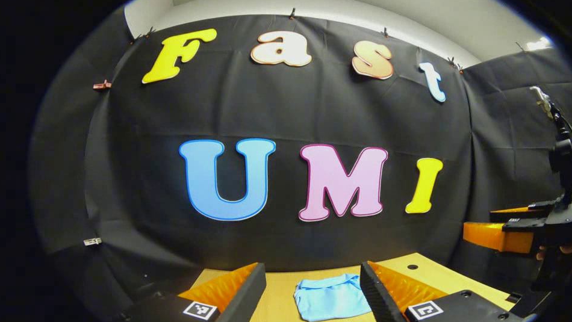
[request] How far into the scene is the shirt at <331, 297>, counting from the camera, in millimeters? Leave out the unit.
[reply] 495
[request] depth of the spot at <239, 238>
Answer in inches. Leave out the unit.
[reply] 26.5
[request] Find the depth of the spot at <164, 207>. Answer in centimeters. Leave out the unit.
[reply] 61.7
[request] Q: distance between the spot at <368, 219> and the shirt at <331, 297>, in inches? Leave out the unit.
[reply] 15.3
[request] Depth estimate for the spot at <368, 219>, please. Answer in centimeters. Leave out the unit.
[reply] 70.3
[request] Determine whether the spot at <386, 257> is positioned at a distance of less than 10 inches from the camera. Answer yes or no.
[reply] no
